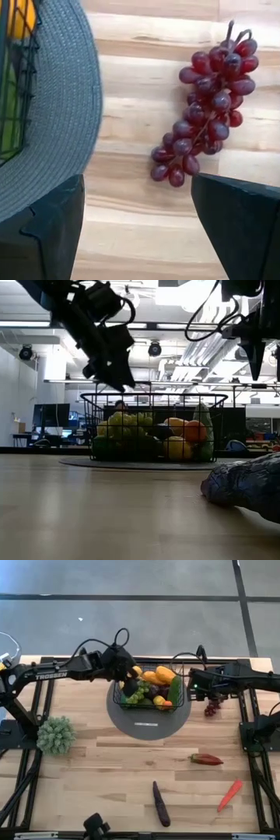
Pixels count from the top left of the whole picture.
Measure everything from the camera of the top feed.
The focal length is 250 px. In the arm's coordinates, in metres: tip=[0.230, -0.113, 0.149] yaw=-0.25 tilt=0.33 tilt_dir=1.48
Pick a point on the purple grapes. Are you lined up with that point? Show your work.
Purple grapes: at (209, 110)
Where the gripper would land: (134, 154)
Error right in the picture ~ 0.070 m
Error up in the picture ~ 0.045 m
Picture right, in the arm's axes = (cos(yaw), sin(yaw)) = (cos(-0.25), sin(-0.25)) = (0.969, -0.247)
Picture up, in the arm's axes = (-sin(yaw), cos(yaw)) = (0.247, 0.969)
Move = error right * picture right + error up * picture up = 0.070 * (0.969, -0.247) + 0.045 * (0.247, 0.969) = (0.079, 0.026) m
Goal = tip + move = (0.230, -0.113) + (0.079, 0.026) = (0.309, -0.087) m
Length of the move = sqrt(0.079**2 + 0.026**2) = 0.083 m
Lined up (within 0.02 m)? 0.083 >= 0.02, so no
